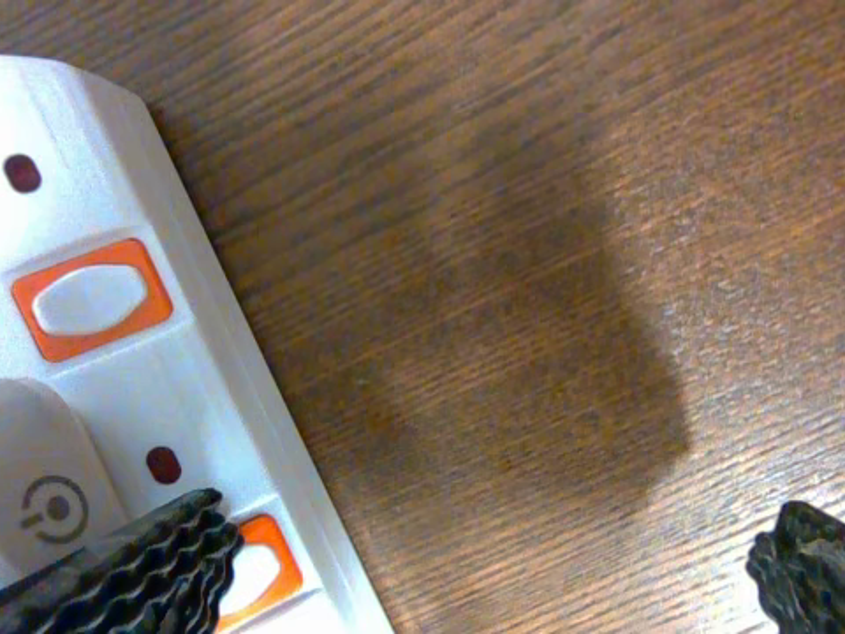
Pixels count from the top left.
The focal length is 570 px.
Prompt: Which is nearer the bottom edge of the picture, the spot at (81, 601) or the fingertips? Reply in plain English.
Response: The spot at (81, 601) is nearer the bottom of the picture than the fingertips.

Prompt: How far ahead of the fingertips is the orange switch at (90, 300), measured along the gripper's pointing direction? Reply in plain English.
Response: The approach depth from the fingertips to the orange switch at (90, 300) is about 1.8 cm.

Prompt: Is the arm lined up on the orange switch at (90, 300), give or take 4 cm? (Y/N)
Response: N.

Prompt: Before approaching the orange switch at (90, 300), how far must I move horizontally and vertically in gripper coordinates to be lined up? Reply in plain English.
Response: Aligning the claw with the orange switch at (90, 300) in gripper coordinates takes 7.1 cm to the left and 3.3 cm up.

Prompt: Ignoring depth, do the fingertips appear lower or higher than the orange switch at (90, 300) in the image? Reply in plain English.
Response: The fingertips are lower in the image.

